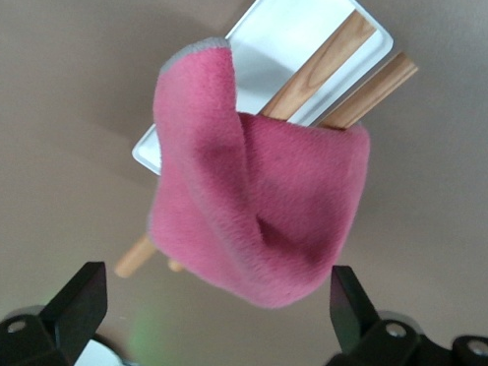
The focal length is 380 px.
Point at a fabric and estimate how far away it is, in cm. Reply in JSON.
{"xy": [258, 196], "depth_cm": 19.9}
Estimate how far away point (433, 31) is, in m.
0.301
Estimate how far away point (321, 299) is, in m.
0.475
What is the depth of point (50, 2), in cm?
31.2
